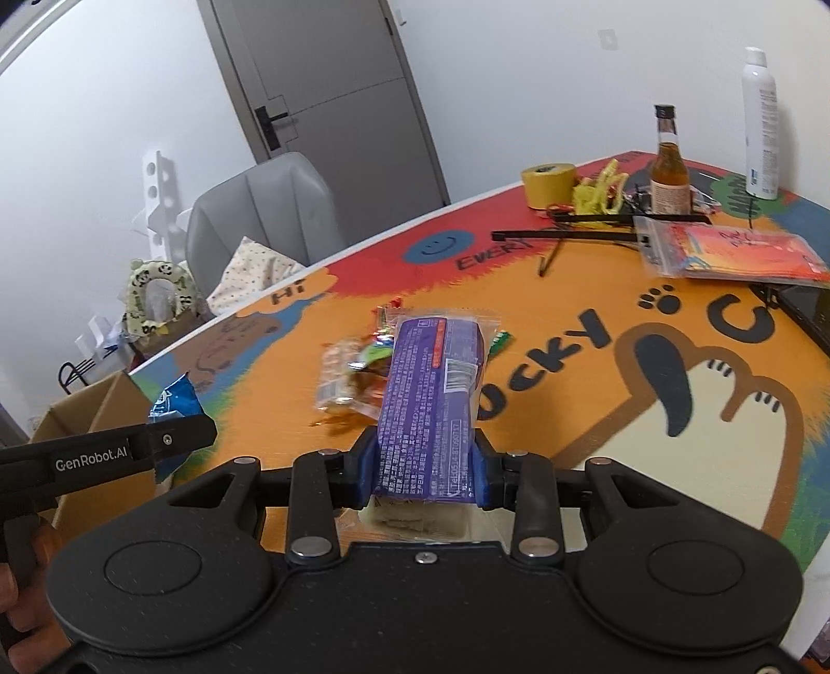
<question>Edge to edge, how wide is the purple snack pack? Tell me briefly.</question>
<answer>Something like 3.3 centimeters.</answer>
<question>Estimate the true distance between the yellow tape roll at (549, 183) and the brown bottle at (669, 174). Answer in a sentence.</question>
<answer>It comes to 16.6 centimeters.</answer>
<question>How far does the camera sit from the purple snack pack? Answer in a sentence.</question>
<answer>It's 13.2 centimeters away.</answer>
